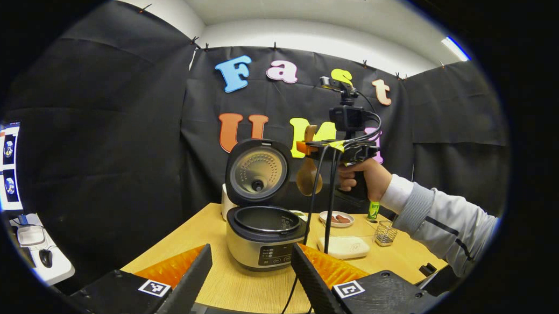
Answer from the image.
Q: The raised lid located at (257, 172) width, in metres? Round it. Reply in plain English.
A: The raised lid located at (257, 172) is approximately 0.21 m in width.
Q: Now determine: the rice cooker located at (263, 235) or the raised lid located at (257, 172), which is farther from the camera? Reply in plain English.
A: Of the rice cooker located at (263, 235) and the raised lid located at (257, 172), the one sitting further away is the raised lid.
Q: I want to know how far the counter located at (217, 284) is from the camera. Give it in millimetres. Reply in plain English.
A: The z-distance from the camera to the counter located at (217, 284) is 328 mm.
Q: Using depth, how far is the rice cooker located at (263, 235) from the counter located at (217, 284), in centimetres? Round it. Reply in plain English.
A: As the crow flies, the rice cooker located at (263, 235) to the counter located at (217, 284) is 19 cm.
